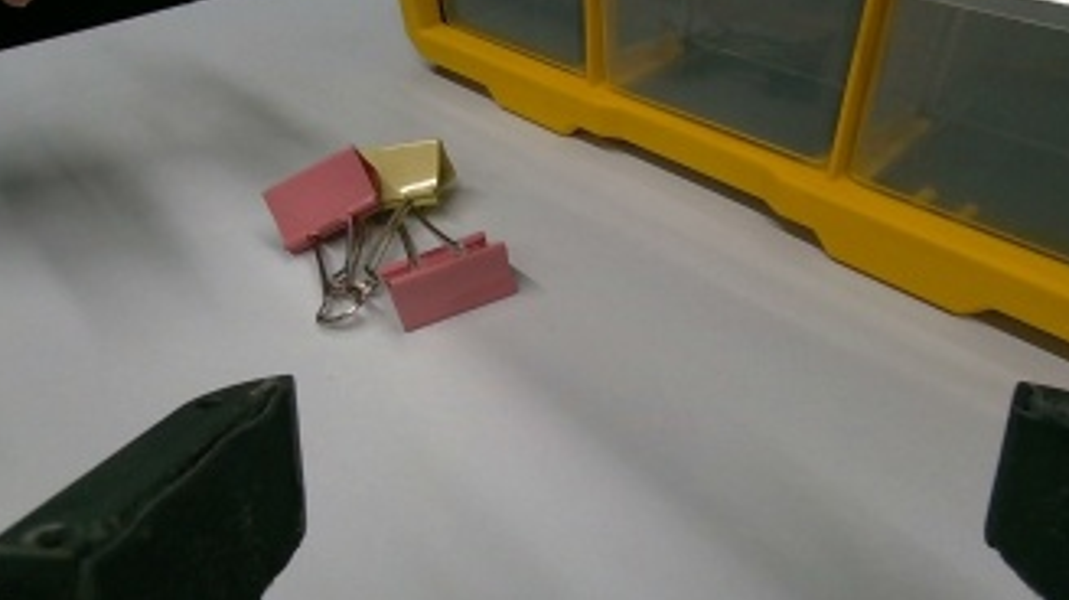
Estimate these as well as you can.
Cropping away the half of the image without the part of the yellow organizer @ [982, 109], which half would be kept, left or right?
Right.
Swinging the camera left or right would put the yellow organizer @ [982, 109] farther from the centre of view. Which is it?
Left.
